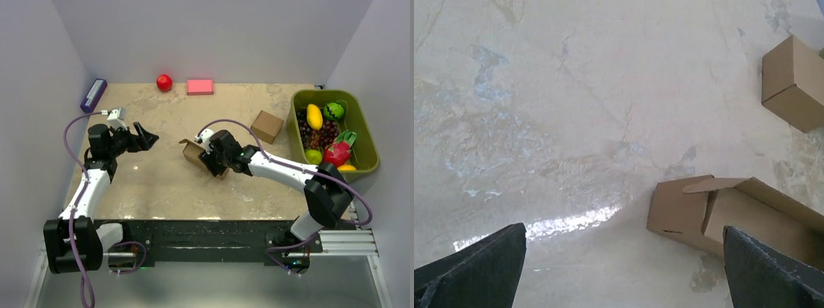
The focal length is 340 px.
At what distance from the camera does the cube at 801,82 appear? Reply in plain English.
That's 48.9 cm.
Say whether the box at 684,212 is located less than 10 cm from the camera that shot this. Reply YES or NO.
NO
Can you tell me whether pixel 811,89 or pixel 693,184 is closer to the camera? Reply in plain English.
The closer one is pixel 693,184.
Assess if pixel 550,107 is at a larger distance from the camera than pixel 523,253. Reply YES or NO.
YES
How far does the camera sit from pixel 591,194? Reply in plain English.
Roughly 33.6 cm.
